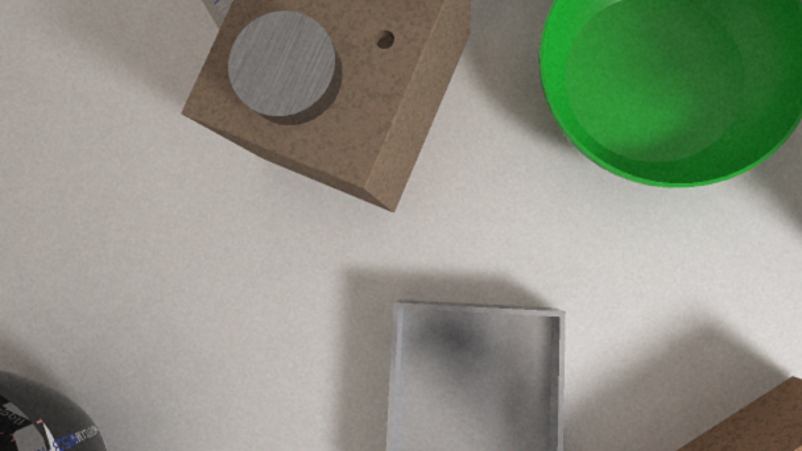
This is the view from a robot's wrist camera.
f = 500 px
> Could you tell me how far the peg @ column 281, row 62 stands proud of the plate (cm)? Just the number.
1.1
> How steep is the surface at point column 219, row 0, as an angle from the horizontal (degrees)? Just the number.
0
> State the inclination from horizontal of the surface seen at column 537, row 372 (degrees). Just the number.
0
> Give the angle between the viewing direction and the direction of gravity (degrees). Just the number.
9
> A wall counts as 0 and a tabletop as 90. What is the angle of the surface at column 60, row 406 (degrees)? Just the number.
19
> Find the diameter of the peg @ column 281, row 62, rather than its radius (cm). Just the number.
3.8
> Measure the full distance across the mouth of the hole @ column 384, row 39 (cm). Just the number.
0.7
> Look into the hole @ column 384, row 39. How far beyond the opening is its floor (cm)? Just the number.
0.5
